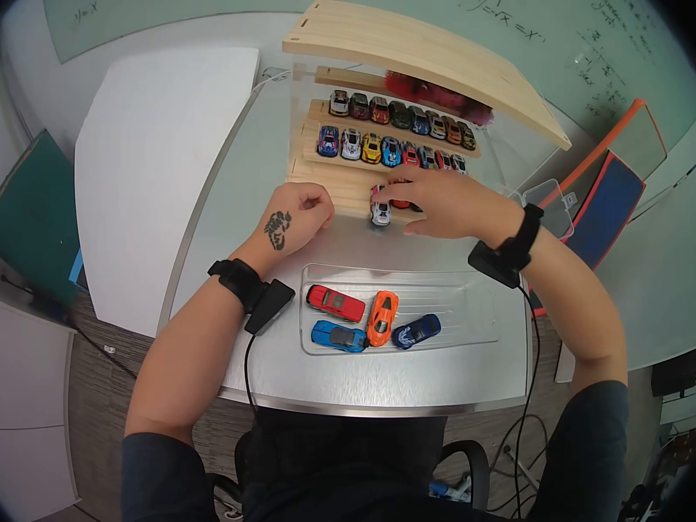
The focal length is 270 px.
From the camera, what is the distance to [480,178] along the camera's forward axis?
1.621 feet

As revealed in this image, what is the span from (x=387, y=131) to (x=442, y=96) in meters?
0.112

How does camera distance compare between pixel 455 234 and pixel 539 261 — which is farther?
pixel 455 234

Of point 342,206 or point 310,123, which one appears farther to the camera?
point 310,123

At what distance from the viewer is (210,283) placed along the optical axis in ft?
0.868

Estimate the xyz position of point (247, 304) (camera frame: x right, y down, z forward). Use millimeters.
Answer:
(-115, 50, 288)

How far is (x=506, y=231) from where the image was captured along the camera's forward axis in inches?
9.23

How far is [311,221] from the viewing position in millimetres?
302

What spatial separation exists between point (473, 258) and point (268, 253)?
0.243 m

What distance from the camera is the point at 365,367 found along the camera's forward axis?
1.059 feet

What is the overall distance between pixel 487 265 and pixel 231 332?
0.305 metres

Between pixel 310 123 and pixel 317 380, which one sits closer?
pixel 317 380

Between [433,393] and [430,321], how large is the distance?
105mm

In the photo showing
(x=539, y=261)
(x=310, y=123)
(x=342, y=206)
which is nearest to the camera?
(x=539, y=261)

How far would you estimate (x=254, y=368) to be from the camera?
297mm

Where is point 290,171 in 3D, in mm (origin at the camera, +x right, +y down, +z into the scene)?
(-89, -141, 396)

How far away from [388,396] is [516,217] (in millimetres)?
262

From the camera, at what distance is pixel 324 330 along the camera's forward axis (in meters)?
0.317

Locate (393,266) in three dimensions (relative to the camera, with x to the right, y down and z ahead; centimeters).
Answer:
(6.6, 0.8, 38.4)

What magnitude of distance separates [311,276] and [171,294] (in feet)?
0.640

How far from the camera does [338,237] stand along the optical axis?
38.5 cm

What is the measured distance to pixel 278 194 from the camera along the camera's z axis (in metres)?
0.309

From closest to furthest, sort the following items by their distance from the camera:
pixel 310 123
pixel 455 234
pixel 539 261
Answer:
pixel 539 261
pixel 455 234
pixel 310 123
